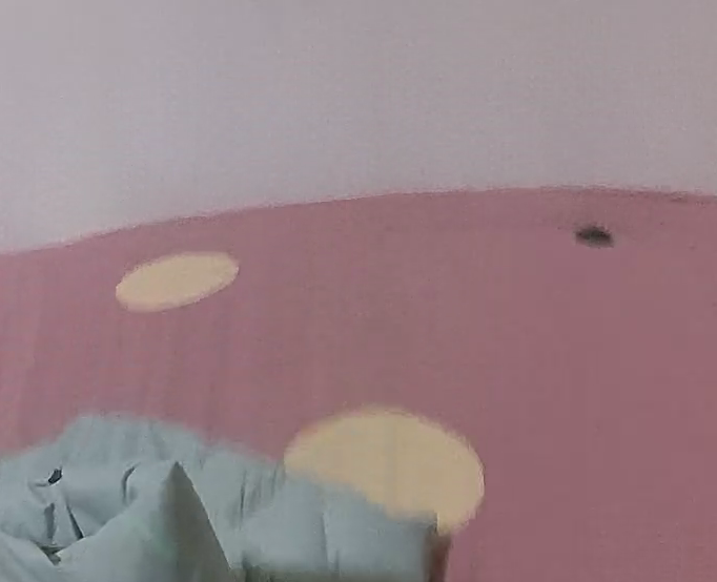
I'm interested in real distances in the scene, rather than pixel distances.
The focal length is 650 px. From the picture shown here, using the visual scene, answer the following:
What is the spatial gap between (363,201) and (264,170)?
4.03 inches

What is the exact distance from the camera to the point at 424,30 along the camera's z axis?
59.7cm

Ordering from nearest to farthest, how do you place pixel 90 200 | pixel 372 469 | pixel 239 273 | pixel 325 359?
1. pixel 372 469
2. pixel 325 359
3. pixel 239 273
4. pixel 90 200

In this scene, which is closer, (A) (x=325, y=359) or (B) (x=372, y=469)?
(B) (x=372, y=469)

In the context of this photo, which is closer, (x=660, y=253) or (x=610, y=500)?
(x=610, y=500)

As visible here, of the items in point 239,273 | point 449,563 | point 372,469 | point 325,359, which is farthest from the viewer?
point 239,273

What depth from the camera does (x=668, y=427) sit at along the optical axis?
1.159ft

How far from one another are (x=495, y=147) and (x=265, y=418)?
0.405 m

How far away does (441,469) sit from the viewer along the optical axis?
1.082 ft

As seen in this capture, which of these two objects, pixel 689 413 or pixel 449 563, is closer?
pixel 449 563

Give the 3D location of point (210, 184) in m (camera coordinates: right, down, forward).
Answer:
(-0.144, -0.112, 0.654)

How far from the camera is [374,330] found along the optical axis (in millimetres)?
449

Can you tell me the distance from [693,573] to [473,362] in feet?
0.627

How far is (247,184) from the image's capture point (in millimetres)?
656

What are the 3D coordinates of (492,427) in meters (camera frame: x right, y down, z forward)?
(0.077, 0.072, 0.358)

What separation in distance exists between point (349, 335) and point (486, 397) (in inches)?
4.26

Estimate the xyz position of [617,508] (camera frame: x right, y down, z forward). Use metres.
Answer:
(0.135, 0.098, 0.300)

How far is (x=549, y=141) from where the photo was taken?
0.644m

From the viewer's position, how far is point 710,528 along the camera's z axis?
0.286 m

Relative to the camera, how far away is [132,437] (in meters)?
0.337

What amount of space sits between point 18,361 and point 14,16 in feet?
1.213

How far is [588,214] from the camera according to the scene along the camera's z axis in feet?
2.008

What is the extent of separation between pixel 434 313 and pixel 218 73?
32.4 cm
